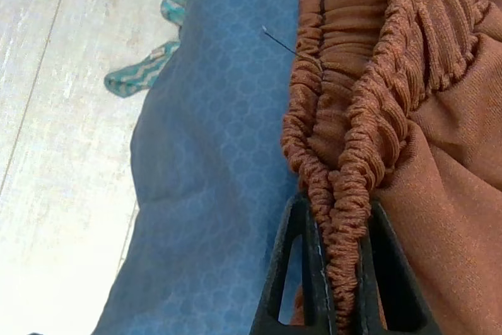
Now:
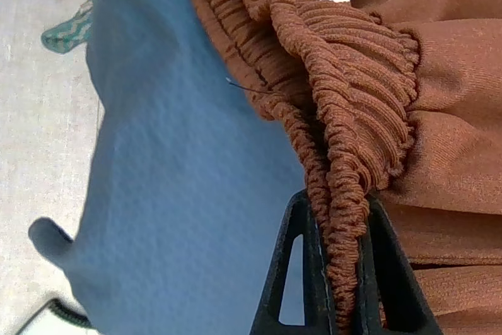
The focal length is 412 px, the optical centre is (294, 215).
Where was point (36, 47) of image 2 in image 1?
[98, 87]
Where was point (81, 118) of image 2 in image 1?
[126, 168]
